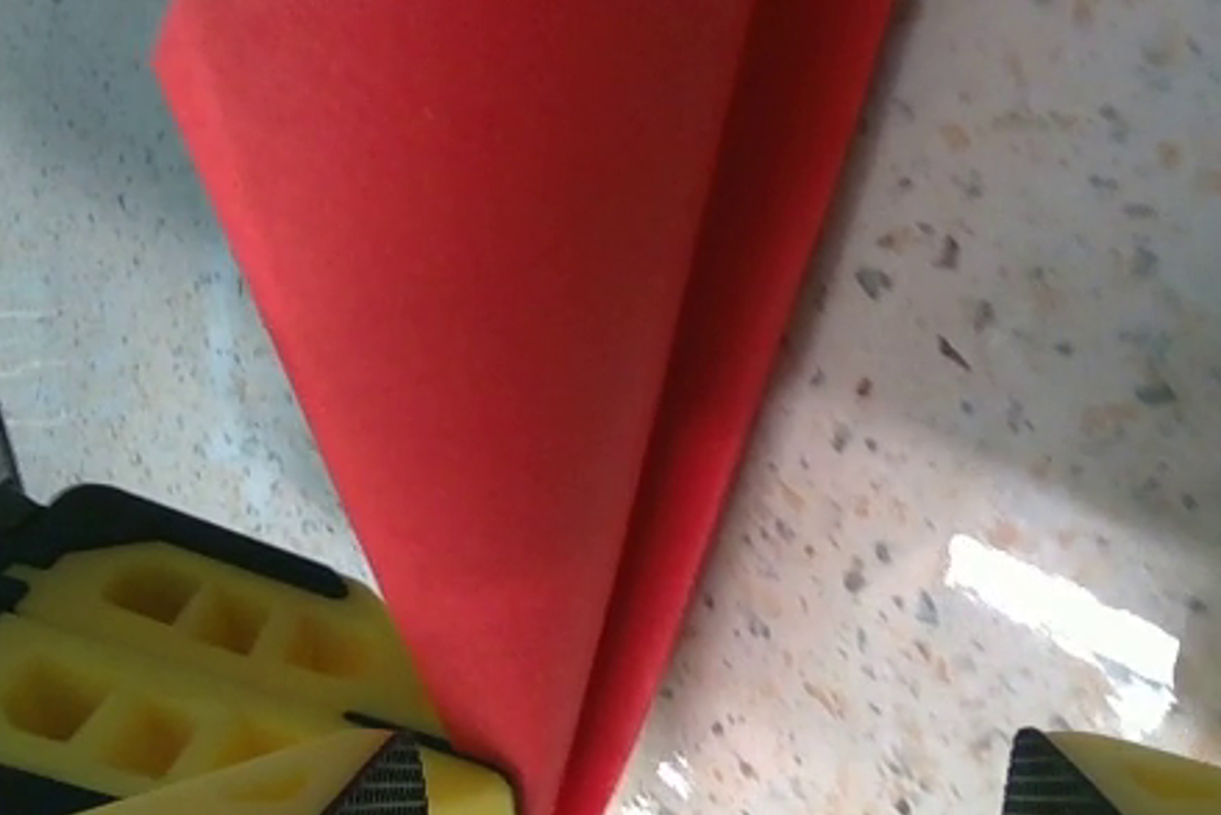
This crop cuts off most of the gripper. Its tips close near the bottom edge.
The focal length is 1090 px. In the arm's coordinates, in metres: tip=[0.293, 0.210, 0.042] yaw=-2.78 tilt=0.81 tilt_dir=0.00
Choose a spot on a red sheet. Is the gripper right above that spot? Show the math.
Red sheet: pixel (518, 45)
Going straight down, the gripper lands at: (947, 653)
Offset right in the image ≈ -0.025 m
Offset up in the image ≈ 0.063 m
Image right, in the arm's axes = (cos(yaw), sin(yaw)) = (cos(-2.78), sin(-2.78)) = (-0.935, -0.354)
Image up, in the arm's axes = (-sin(yaw), cos(yaw)) = (0.354, -0.935)
Move = offset right × image right + offset up × image up = -0.025 × (-0.935, -0.354) + 0.063 × (0.354, -0.935) = (0.046, -0.050) m
New position = tip + move = (0.293, 0.210) + (0.046, -0.050) = (0.339, 0.160) m
Distance to move = √(0.046² + (-0.050)²) = 0.068 m
Lined up (within 0.02 m)? 0.068 ≥ 0.02, so no
